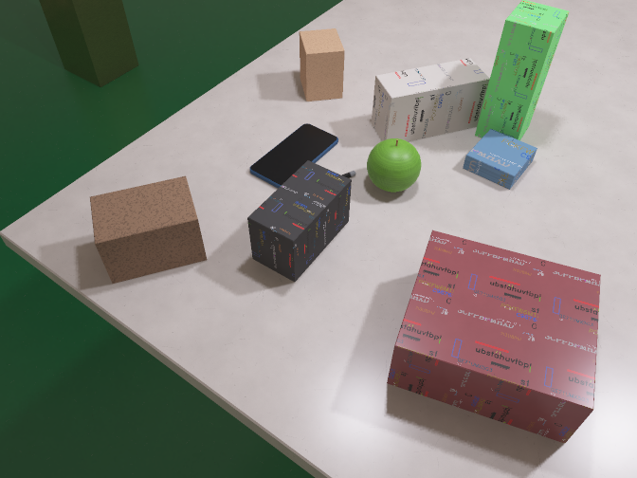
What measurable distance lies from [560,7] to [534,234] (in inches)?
26.68

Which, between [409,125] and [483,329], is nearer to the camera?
[483,329]

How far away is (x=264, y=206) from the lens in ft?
2.227

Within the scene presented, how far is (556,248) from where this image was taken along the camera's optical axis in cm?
74.0

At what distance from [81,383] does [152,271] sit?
3.159 feet

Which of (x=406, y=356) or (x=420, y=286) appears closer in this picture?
(x=406, y=356)

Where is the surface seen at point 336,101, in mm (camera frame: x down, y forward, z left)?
(-232, 955, -29)

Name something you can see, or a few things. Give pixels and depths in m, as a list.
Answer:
- box [300, 219]: 0.665 m

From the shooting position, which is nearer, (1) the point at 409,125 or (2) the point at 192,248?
(2) the point at 192,248

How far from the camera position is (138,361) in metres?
1.541

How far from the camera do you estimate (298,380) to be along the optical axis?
61.2cm

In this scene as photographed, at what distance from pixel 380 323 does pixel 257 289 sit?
0.156 metres

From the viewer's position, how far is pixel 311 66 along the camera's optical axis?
2.974 feet

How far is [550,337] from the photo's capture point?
1.836 ft

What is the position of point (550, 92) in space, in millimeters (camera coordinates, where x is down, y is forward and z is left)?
(-253, 977, -400)

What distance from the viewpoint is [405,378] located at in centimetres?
58.9

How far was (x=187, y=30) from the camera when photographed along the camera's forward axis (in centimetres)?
274.1

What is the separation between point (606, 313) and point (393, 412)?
29.1 cm
